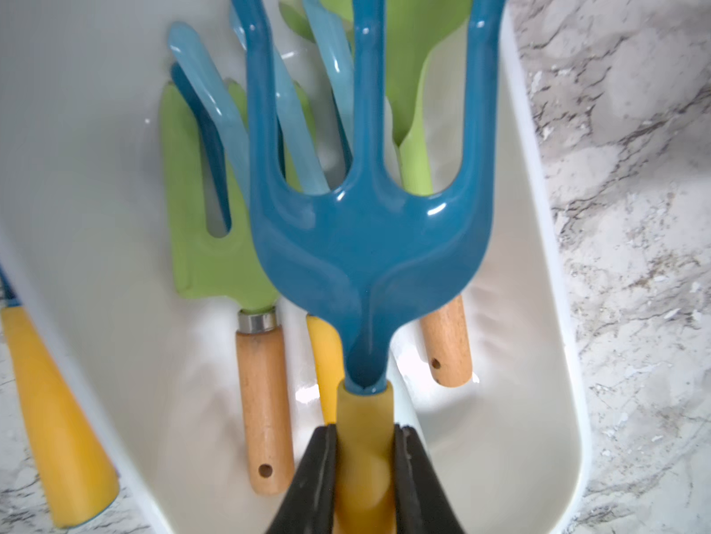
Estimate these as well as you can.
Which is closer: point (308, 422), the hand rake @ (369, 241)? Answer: The hand rake @ (369, 241).
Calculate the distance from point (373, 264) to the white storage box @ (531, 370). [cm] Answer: 10.4 centimetres.
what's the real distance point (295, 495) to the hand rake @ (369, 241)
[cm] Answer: 5.9 centimetres.
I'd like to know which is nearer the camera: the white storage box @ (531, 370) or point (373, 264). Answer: Point (373, 264).
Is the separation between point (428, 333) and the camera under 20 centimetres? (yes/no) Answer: Yes.
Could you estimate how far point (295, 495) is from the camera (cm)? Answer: 6.5 centimetres.
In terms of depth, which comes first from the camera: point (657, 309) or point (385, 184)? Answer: Point (385, 184).
